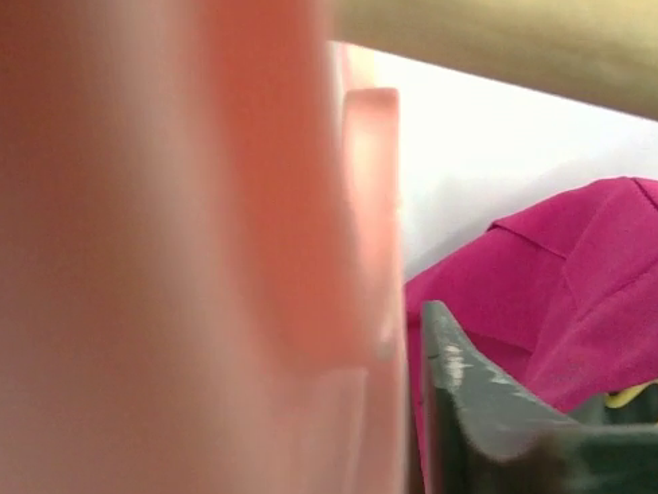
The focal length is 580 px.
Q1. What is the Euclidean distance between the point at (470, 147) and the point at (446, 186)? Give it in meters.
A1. 0.028 meters

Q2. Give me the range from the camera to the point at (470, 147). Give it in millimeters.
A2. 307 millimeters

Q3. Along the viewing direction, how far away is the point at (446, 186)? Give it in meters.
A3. 0.324 meters

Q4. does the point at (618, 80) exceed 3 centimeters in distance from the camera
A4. Yes

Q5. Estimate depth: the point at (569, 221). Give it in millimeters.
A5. 237 millimeters

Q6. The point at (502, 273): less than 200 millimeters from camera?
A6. No

